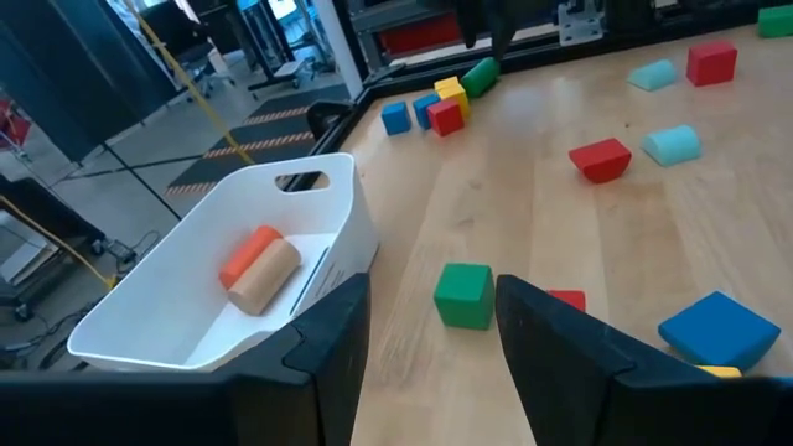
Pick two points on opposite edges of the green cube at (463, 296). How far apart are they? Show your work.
Actual span ≈ 4.1 cm
Opposite edges: (462, 327), (466, 263)
Span in pixels = sqrt((466 - 462)^2 + (327 - 263)^2) = 64 px
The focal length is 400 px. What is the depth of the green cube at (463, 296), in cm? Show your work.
Depth = focal length * actual span / span in pixels = 400 * 4.1 / 64 = 25.6 cm
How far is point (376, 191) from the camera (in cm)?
42.6
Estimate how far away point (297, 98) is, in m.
3.694
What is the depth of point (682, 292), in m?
0.231
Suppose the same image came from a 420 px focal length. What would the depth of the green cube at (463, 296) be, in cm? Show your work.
Depth = focal length * actual span / span in pixels = 420 * 4.1 / 64 = 26.9 cm
